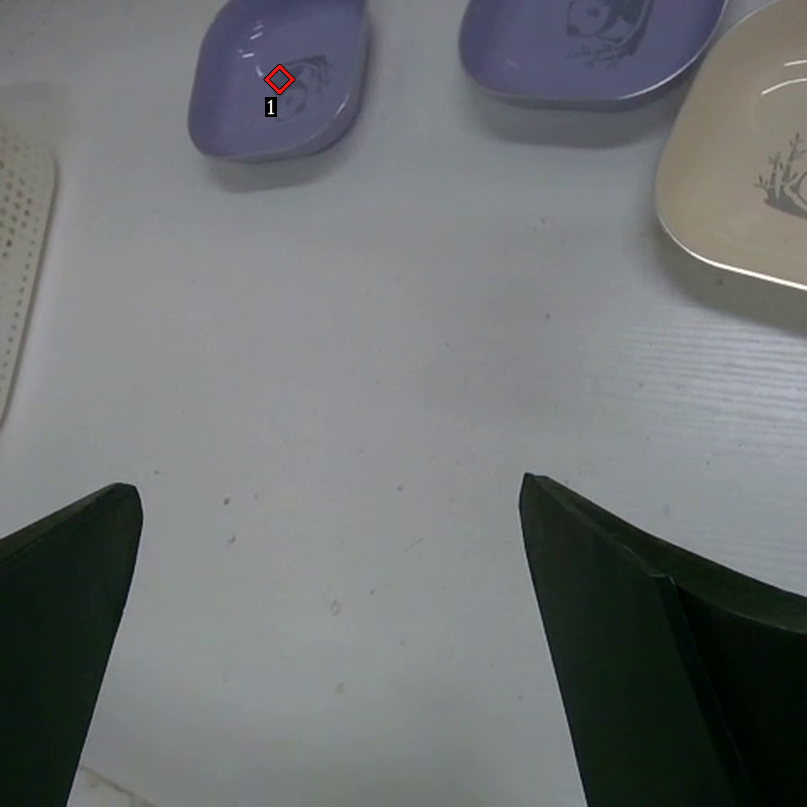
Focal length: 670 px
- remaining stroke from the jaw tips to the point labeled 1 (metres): 0.428
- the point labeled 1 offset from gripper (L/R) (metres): 0.048 left
